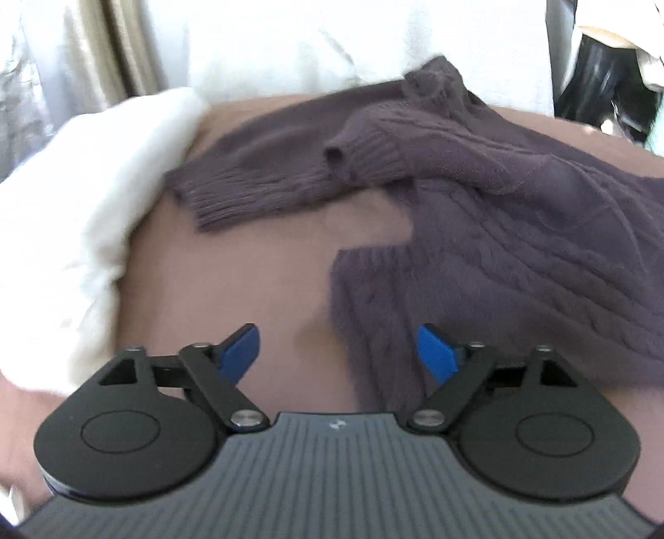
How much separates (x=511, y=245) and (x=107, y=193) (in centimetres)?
34.3

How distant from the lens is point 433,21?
457 millimetres

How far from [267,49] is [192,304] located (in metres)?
0.574

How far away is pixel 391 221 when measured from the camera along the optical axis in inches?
9.55

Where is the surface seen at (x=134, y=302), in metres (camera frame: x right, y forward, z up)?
(-0.165, 0.213, -0.032)

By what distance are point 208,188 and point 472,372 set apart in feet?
0.867

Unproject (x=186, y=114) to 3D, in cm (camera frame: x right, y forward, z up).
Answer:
(-18.2, 31.2, 18.2)

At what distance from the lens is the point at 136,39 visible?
601mm

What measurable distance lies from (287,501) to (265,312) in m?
0.170

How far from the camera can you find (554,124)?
1.199 ft

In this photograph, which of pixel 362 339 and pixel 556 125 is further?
pixel 556 125

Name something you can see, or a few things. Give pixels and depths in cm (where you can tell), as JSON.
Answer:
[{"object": "brown bed cover", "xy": [233, 273], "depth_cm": 22.5}, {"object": "dark purple cable-knit sweater", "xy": [518, 231]}, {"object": "white fluffy blanket", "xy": [70, 216]}]

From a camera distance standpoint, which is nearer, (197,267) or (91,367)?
(91,367)

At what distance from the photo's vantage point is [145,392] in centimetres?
6.3

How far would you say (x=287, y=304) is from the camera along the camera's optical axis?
20.8 centimetres

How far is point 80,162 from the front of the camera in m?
0.211

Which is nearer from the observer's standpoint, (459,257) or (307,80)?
(459,257)

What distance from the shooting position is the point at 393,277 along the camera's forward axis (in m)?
0.206
